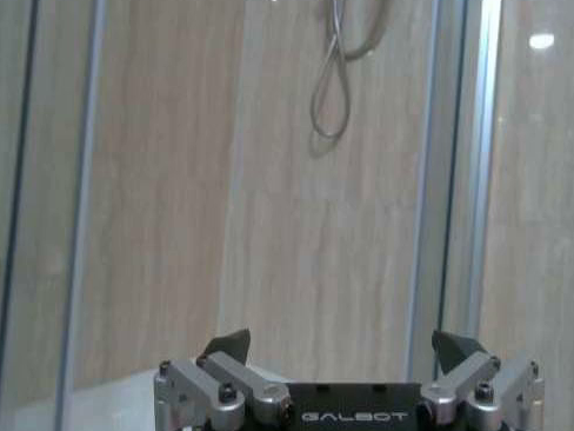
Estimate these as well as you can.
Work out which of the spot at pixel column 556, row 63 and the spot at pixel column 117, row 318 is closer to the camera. spot at pixel column 556, row 63
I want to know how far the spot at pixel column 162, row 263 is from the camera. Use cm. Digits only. 121.9
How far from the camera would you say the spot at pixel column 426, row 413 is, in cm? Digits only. 13.1
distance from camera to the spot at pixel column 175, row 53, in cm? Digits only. 119.6
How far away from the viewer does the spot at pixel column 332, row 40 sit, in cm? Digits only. 125.1
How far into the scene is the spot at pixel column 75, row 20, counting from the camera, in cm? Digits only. 55.2
